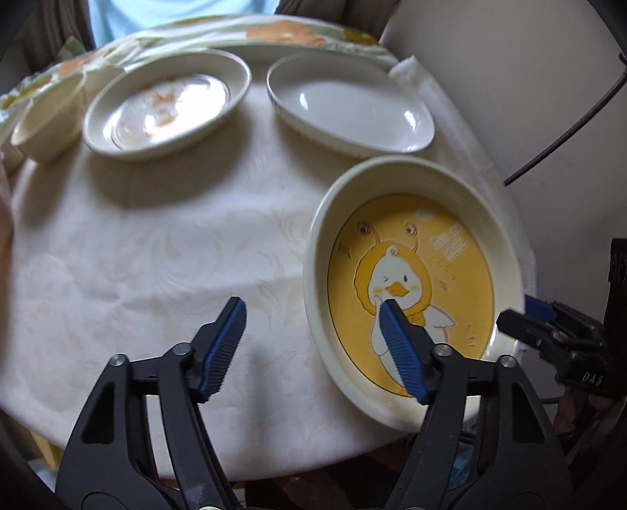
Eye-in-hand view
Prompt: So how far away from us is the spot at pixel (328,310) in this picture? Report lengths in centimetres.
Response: 12.6 centimetres

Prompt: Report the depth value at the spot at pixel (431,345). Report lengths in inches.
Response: 3.0 inches

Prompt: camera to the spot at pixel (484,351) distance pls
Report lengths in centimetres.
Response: 13.6 centimetres

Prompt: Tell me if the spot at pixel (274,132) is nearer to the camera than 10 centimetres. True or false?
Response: false

